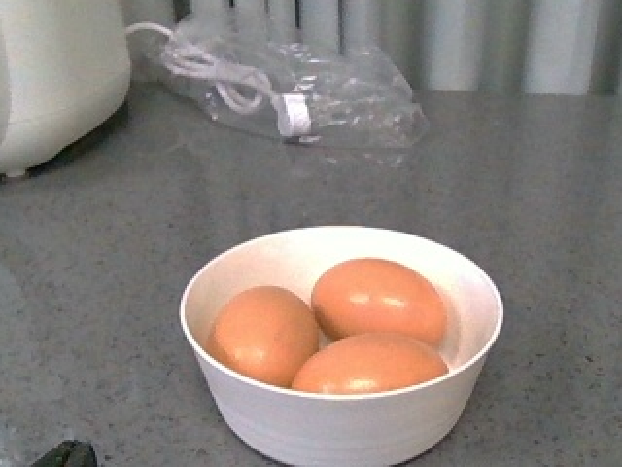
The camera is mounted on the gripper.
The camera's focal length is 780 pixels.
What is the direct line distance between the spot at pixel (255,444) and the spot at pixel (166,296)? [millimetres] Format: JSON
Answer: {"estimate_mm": 129}
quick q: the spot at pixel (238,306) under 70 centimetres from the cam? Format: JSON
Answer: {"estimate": true}
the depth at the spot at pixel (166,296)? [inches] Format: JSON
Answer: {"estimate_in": 14.8}
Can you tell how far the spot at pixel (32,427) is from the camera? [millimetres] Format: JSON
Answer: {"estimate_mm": 292}
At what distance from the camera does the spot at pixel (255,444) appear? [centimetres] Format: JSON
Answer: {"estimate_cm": 26.7}
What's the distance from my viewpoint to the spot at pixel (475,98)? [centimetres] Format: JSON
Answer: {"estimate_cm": 67.2}
